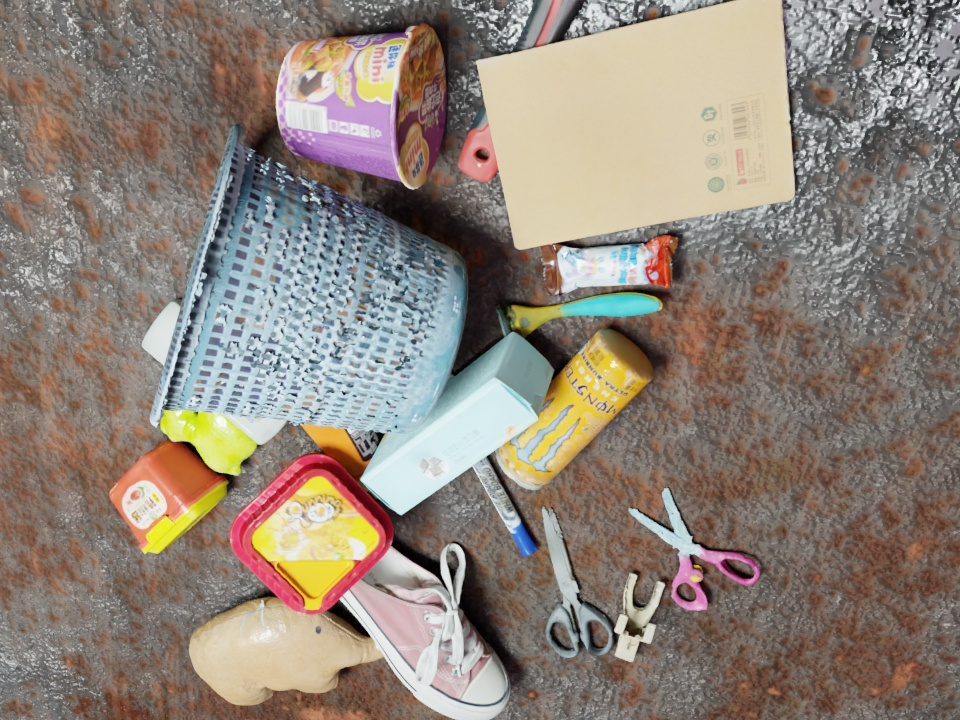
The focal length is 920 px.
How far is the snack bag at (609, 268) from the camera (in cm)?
71.5
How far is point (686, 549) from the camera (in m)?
0.817
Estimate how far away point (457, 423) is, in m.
0.735
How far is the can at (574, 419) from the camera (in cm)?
76.3
